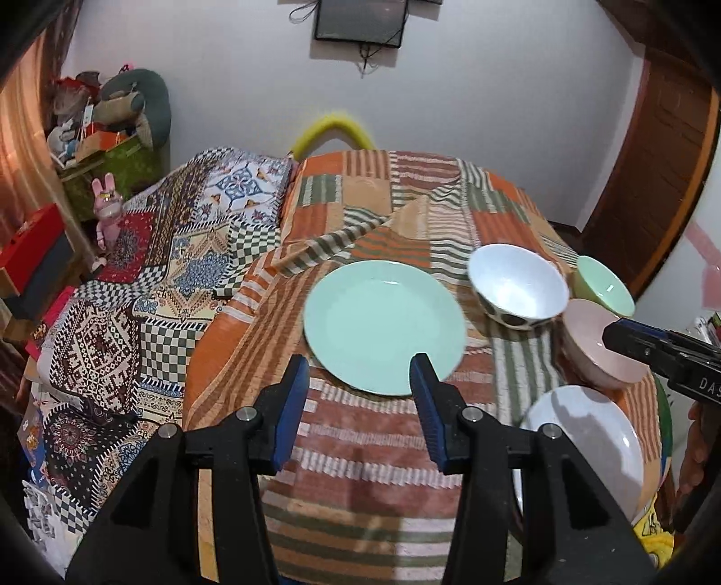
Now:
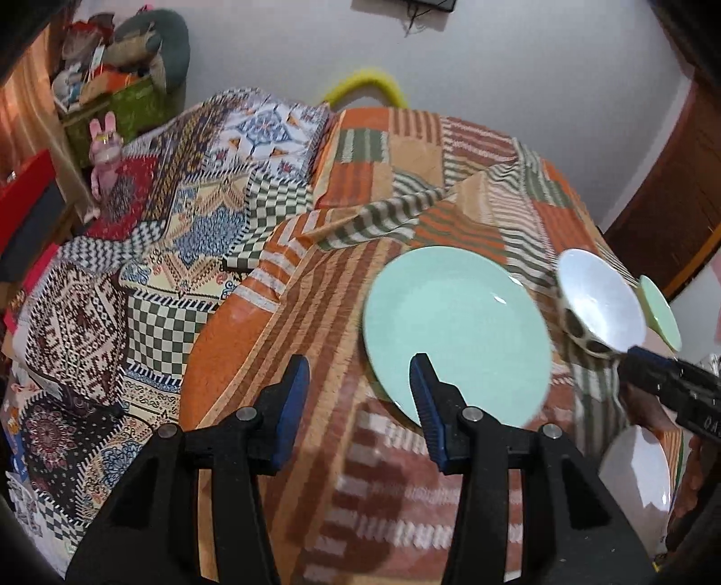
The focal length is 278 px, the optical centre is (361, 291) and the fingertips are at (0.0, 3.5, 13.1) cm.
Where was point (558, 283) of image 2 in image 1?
[468, 274]
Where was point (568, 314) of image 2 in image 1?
[479, 297]
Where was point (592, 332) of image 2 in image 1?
[502, 308]
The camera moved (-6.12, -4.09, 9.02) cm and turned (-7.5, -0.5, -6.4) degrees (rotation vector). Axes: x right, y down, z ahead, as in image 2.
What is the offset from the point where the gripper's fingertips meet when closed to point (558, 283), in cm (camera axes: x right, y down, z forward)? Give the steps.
Match in image 1: (468, 274)
Lens distortion: too large to triangulate
Depth ~ 23.3 cm
Right of the camera ~ 20.2 cm
Down from the camera ~ -0.8 cm
From the fingertips = (right, down, depth) - fingertips = (20.2, -0.8, 23.3) - (0.0, 3.5, 13.1) = (20.2, -4.3, 10.2) cm
Between the fingers? no
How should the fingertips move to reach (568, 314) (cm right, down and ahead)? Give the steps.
Match in image 1: (479, 297)
Lens distortion: too large to triangulate
Depth ~ 21.7 cm
Right of the camera ~ 20.3 cm
Down from the camera ~ 2.3 cm
From the fingertips = (right, down, depth) - fingertips = (20.3, 2.3, 21.7) - (0.0, 3.5, 13.1) = (20.3, -1.2, 8.6) cm
Between the fingers? no
